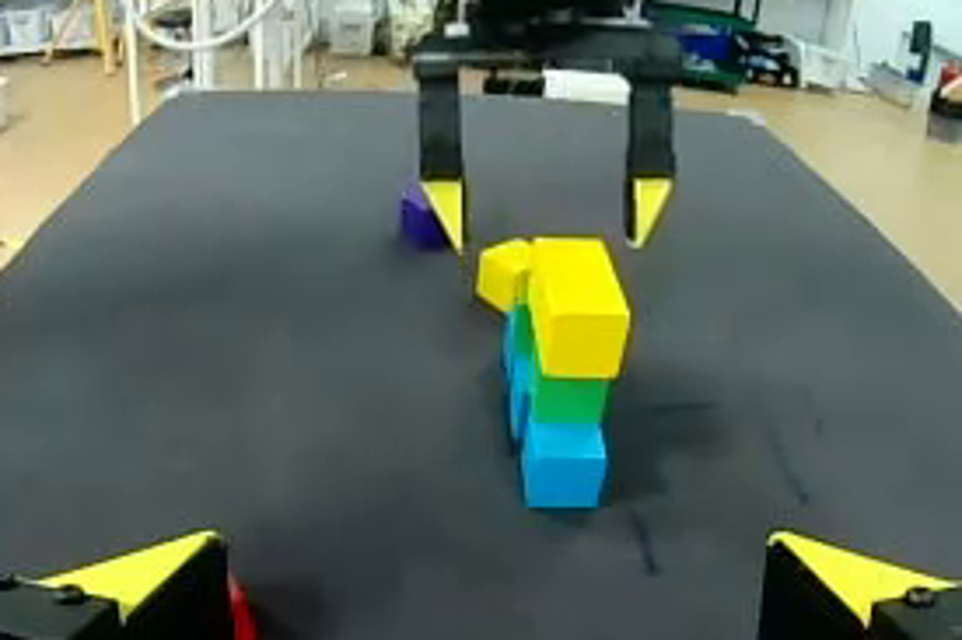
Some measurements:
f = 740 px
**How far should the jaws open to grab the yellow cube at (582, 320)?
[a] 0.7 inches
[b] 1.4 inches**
[b]

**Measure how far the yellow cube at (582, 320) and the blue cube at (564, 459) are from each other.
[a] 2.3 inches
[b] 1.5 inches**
[a]

